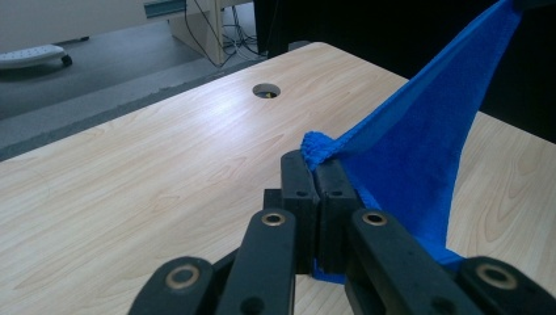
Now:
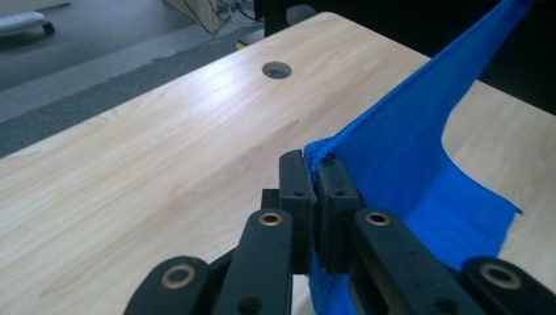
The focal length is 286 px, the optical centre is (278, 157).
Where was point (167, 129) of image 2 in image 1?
[157, 140]
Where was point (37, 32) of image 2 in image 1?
[55, 63]
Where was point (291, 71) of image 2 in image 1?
[280, 92]
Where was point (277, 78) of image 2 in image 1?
[266, 97]
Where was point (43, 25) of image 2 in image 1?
[62, 58]
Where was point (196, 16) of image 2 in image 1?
[203, 50]
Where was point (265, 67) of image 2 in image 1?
[255, 88]
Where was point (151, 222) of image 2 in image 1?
[132, 223]
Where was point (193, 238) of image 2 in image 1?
[170, 238]
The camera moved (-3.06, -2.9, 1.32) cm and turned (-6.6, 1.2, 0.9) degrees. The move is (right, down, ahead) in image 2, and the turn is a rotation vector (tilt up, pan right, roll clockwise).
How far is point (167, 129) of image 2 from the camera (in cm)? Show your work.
Same point in image 1: (157, 140)
Lens distortion: small
Corrected for the turn = (157, 140) rotated by (6.6, -1.2, -0.9) degrees = (148, 108)
Parallax in y = 108 - 129 = -21 px
Pixels from centre = 108 - 157 = -49 px
Depth = (focal length · move down - pixels from centre · move ahead) / parallax = (286 · (-2.9) - (-49) · 1.32) / (-21) = (-829.4 - (-64.68)) / (-21) = -764.72 / (-21) = 36.4 cm
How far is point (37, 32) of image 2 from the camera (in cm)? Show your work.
Same point in image 1: (55, 63)
Lens distortion: small
Corrected for the turn = (55, 63) rotated by (6.6, -1.2, -0.9) degrees = (33, 27)
Parallax in y = 27 - 32 = -5 px, too small to triangulate
Estimated depth ≈ 150.9 cm
